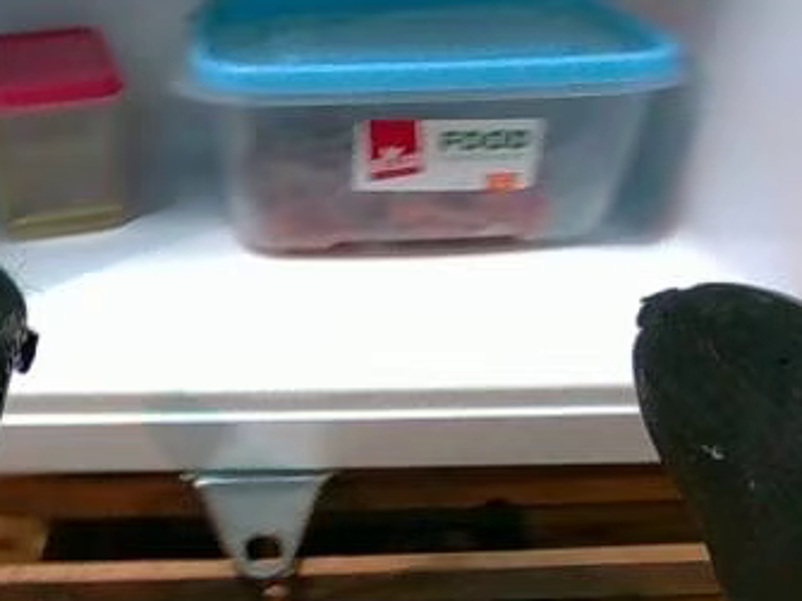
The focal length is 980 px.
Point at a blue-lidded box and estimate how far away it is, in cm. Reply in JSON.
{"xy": [391, 113], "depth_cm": 35.9}
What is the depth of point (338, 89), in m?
0.353
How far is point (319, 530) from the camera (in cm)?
33.9
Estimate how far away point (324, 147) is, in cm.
36.9
